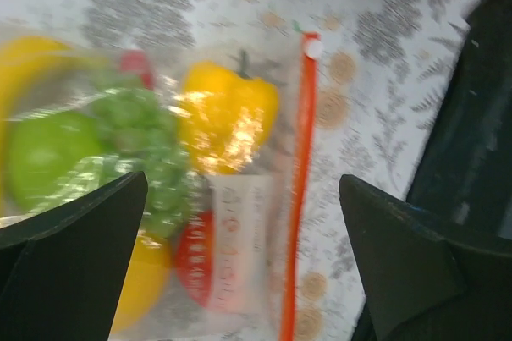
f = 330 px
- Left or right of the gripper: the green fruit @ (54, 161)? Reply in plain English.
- The side of the gripper that the green fruit @ (54, 161) is on is the left.
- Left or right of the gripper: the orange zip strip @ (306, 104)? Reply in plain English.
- The side of the gripper that the orange zip strip @ (306, 104) is on is the right.
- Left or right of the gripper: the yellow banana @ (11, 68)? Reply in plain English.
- The side of the gripper that the yellow banana @ (11, 68) is on is the left.
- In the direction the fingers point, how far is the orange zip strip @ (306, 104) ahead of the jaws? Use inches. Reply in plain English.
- In the pointing direction, the distance still to close between the jaws and the orange zip strip @ (306, 104) is 5.7 inches.
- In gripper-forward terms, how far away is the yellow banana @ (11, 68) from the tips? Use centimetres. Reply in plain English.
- Only counting the approach direction, the yellow banana @ (11, 68) is forward of the fingertip plane by 9.2 centimetres.
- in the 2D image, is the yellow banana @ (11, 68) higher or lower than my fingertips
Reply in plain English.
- In the 2D image, the yellow banana @ (11, 68) appears higher than the fingertips.
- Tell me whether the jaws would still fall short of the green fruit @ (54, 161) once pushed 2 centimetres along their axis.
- Yes.
